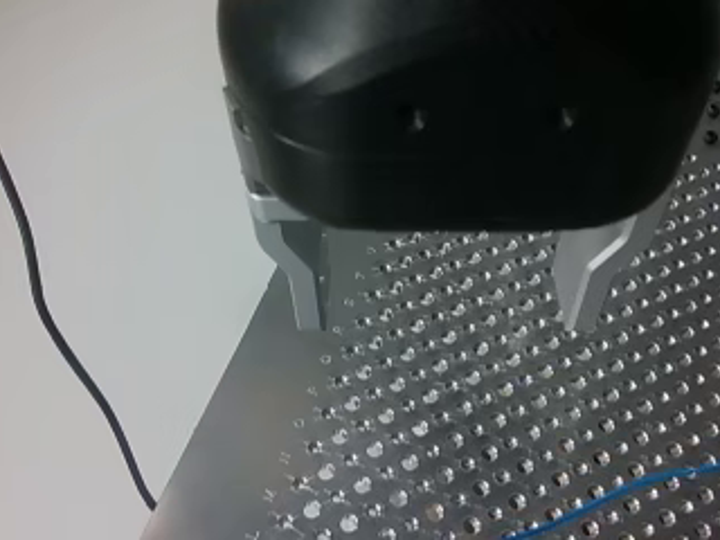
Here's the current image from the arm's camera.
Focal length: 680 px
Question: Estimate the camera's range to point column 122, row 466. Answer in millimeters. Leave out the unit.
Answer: 352

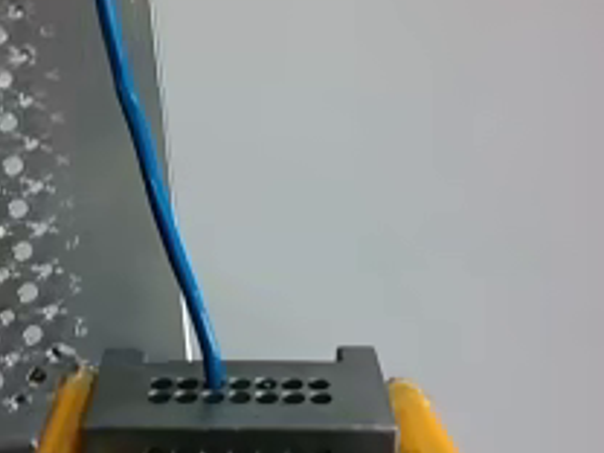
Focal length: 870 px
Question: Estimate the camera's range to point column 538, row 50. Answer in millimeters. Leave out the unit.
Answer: 477

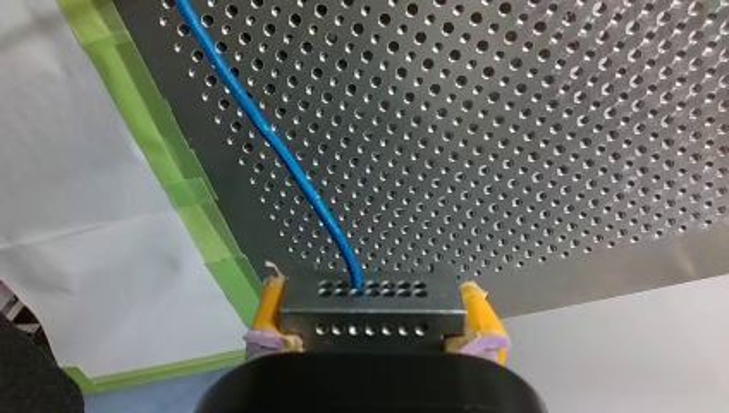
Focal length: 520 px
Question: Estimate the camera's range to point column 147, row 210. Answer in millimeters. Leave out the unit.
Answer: 481

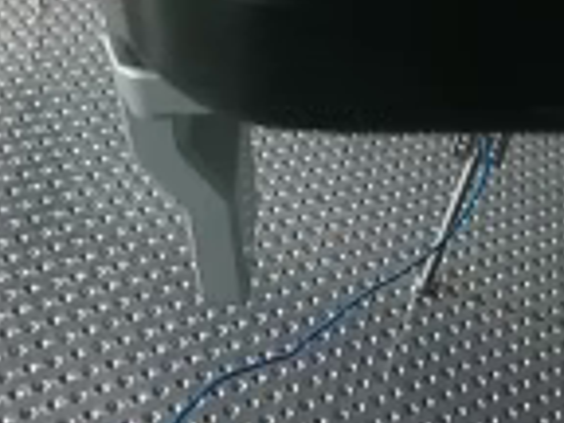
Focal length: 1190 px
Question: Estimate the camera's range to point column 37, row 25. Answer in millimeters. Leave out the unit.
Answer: 923

